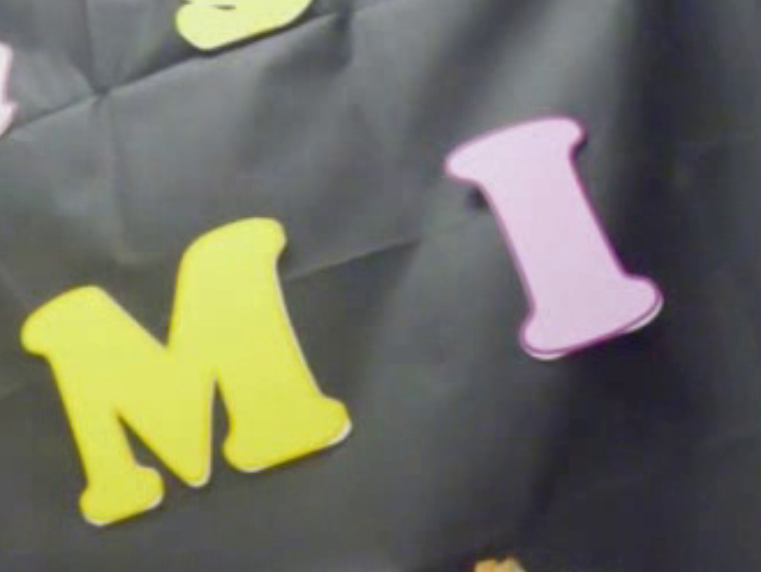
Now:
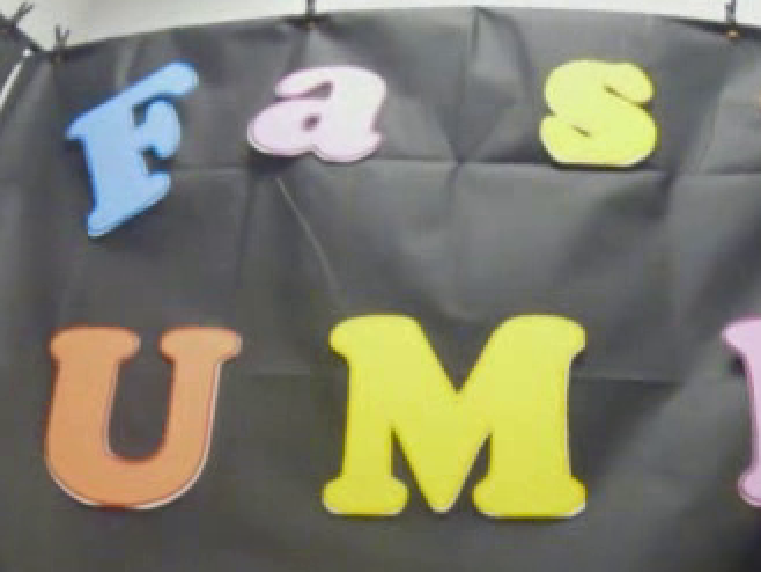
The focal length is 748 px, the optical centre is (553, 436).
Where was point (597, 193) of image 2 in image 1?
[260, 65]
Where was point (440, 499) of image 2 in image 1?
[194, 471]
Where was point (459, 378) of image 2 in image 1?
[162, 331]
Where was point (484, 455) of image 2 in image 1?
[219, 406]
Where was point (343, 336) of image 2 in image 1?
[34, 333]
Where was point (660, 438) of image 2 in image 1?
[412, 314]
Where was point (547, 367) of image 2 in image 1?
[251, 281]
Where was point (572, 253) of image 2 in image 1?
[247, 141]
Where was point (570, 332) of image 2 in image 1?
[264, 231]
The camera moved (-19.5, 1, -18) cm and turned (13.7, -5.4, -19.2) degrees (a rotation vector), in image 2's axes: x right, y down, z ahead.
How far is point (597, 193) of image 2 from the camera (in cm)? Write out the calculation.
Same point in image 1: (260, 65)
Lens distortion: too large to triangulate
Depth by eye ≈ 104.6 cm
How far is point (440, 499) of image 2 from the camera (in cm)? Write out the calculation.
Same point in image 1: (194, 471)
Lens distortion: too large to triangulate
Depth by eye ≈ 93.2 cm
